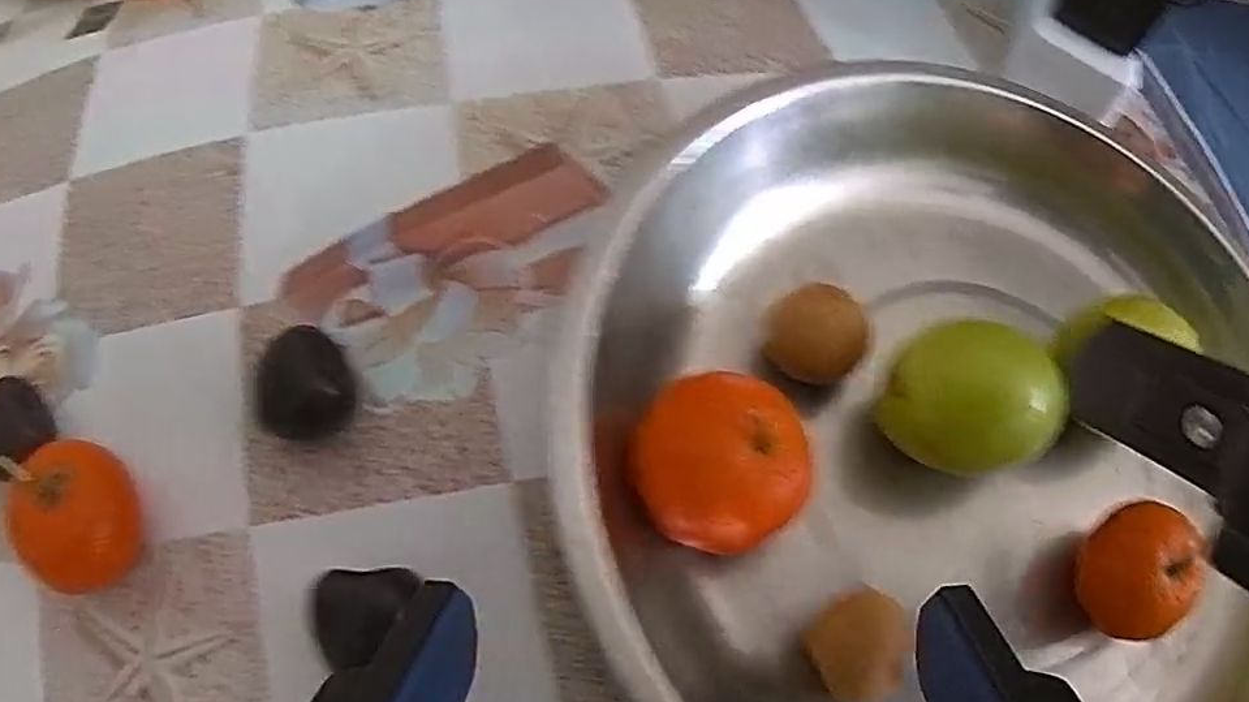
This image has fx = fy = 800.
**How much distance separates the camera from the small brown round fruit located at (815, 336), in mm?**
193

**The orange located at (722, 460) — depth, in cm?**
16.1

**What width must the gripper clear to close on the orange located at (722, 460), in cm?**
3.7

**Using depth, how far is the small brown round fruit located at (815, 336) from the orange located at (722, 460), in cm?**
4.9

